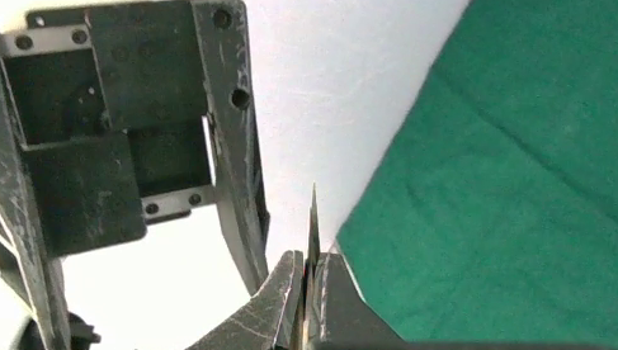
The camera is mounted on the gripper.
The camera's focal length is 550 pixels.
distance from camera to point (241, 128): 0.219 m
range to point (203, 123): 0.256 m
point (368, 57) rearward offset from point (74, 199): 0.528 m
range to point (560, 117): 0.526 m
